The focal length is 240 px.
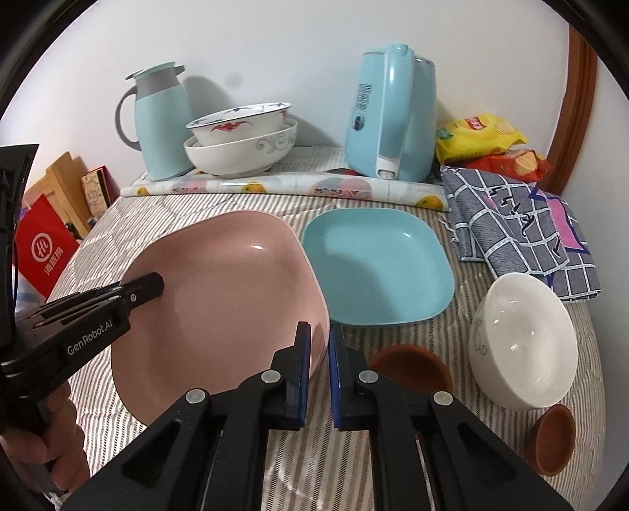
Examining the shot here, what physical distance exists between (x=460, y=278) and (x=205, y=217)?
337 mm

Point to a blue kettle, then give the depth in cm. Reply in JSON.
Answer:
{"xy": [393, 117], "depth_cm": 21.7}

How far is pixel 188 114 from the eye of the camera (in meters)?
0.346

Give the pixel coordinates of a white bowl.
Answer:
(523, 342)

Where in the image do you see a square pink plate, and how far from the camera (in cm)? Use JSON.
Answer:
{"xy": [220, 298], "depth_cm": 16.2}

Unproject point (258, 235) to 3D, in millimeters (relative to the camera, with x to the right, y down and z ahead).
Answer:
(-45, -24, 175)

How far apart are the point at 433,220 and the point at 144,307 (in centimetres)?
33.4

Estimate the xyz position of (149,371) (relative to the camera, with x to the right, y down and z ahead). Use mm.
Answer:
(-116, 71, 124)

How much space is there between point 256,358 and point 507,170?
0.406m

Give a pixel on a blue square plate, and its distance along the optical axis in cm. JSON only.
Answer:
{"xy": [377, 267], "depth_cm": 24.1}

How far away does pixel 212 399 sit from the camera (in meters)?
0.066

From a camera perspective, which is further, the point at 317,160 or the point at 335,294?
the point at 317,160

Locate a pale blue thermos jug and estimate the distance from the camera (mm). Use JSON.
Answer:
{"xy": [157, 122], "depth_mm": 304}

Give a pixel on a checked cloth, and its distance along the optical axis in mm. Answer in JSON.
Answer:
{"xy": [518, 228], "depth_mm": 231}

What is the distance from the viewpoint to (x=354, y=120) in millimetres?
303

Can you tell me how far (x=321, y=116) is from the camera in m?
0.408

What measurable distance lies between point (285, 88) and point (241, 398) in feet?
1.608

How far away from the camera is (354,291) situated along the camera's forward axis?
226 millimetres

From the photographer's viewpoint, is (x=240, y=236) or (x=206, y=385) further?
(x=240, y=236)

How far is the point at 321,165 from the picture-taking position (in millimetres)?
392

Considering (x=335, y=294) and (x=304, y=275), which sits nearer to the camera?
(x=304, y=275)

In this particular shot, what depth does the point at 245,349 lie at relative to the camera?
145 millimetres

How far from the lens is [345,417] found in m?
0.063
